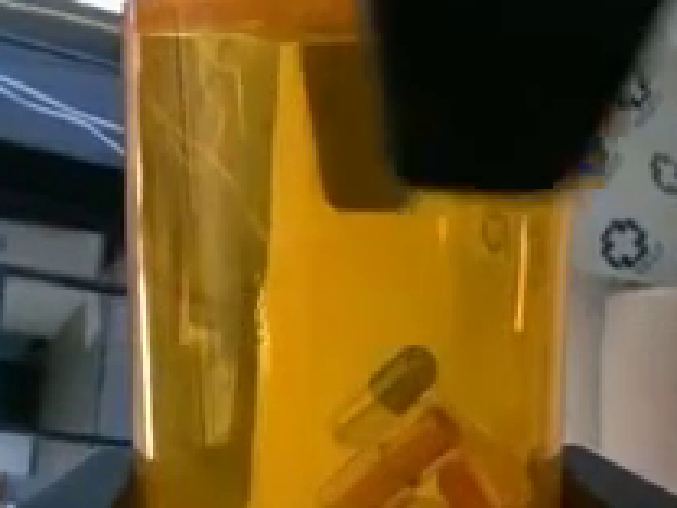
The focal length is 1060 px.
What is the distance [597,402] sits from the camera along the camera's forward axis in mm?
524

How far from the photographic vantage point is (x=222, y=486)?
8.7 cm

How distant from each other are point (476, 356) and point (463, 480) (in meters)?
0.010

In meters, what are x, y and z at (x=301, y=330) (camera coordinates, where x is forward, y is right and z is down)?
(0.084, -0.003, 0.006)

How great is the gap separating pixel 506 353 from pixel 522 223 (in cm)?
1.1

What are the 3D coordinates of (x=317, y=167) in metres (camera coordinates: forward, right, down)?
(0.081, -0.002, -0.006)

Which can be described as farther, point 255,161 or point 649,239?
point 649,239

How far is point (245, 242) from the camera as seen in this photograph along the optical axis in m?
0.083

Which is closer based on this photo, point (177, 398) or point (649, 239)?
point (177, 398)

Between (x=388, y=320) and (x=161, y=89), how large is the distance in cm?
2.6

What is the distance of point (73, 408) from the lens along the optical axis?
3661 millimetres

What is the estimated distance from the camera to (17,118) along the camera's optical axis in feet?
15.761

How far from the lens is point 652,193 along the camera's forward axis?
1.730 ft

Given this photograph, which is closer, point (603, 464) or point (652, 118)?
point (603, 464)

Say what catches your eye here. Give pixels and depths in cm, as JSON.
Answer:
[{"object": "bottle", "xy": [336, 372], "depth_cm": 8.4}]

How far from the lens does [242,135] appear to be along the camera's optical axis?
8.1cm

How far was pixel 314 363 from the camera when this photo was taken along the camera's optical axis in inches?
3.31
